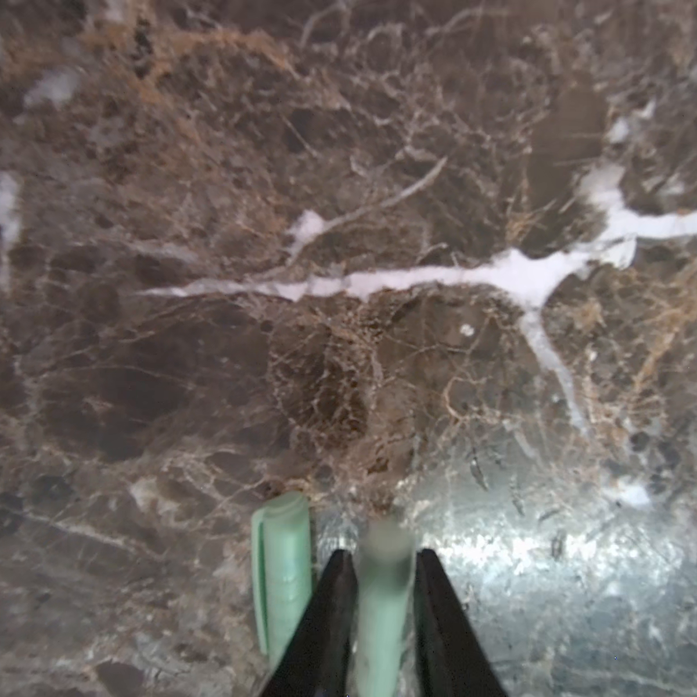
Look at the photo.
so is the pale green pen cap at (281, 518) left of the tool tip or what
yes

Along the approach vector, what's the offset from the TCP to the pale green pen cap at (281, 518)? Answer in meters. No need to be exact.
About 0.01 meters, forward only.

